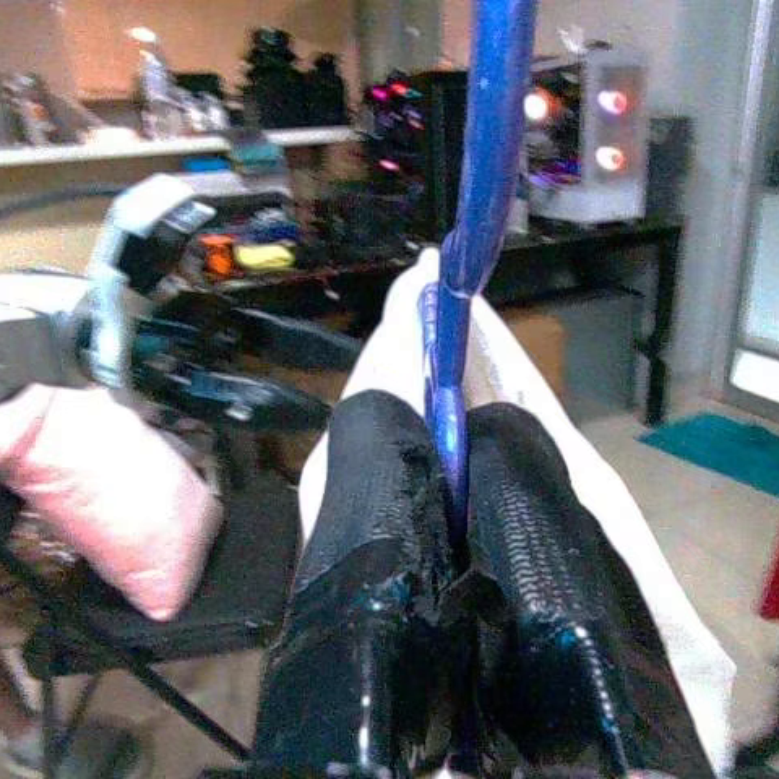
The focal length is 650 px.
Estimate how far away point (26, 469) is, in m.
0.816
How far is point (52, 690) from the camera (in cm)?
90.7
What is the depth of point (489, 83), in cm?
6.3
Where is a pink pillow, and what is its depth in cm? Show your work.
Location: (77, 453)
Endpoints: (52, 527), (146, 423)
Size in the image = sqrt((146 - 52)^2 + (527 - 423)^2) = 140 px
True size ≈ 18.6 cm
Distance = focal length * true size / size in the image = 650 * 18.6 / 140 = 86.4 cm
